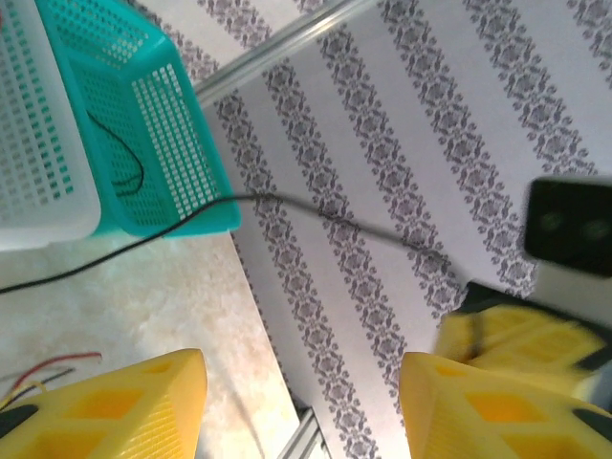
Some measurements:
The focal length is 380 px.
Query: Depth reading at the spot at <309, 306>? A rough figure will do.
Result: About 79 centimeters
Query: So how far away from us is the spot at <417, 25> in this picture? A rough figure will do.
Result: About 71 centimeters
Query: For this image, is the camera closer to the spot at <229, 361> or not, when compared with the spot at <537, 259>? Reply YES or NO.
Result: NO
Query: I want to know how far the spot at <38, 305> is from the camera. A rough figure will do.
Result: About 37 centimeters
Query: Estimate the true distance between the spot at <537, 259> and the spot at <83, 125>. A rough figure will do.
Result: About 40 centimeters
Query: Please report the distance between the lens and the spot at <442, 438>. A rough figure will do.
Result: About 7 centimeters
